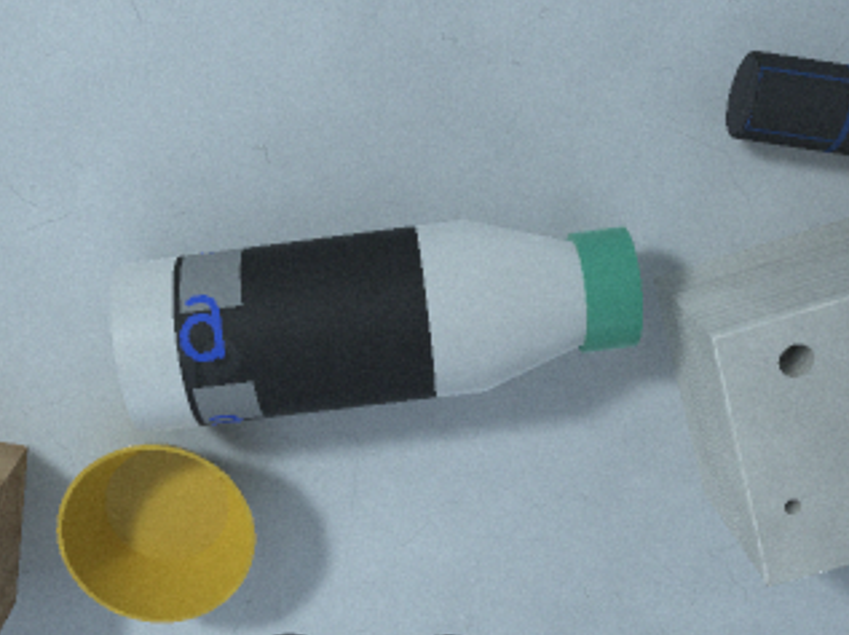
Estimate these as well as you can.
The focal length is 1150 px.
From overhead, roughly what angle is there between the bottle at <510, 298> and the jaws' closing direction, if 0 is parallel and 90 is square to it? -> 7°
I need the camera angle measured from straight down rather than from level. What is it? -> 17°
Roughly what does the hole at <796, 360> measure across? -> 0.8 cm
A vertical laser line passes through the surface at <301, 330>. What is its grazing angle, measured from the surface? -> 75°
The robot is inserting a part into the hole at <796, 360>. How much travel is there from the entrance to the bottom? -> 1.1 cm
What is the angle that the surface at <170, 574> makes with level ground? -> 66°
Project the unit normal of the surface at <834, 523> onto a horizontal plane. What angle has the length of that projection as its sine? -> 0°
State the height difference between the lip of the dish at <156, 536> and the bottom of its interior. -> 1.9 cm
